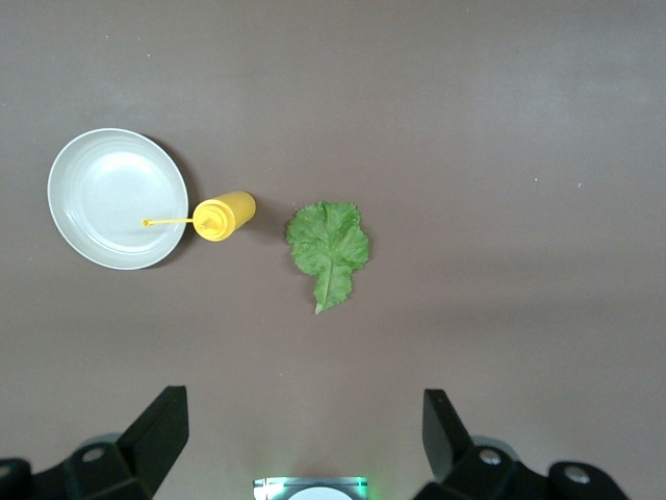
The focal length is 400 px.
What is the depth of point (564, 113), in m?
0.56
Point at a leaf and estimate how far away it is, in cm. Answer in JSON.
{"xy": [329, 244], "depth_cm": 58.3}
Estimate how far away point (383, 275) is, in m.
0.61
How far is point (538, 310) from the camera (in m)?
0.62
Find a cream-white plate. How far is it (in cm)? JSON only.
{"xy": [114, 179], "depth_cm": 57.4}
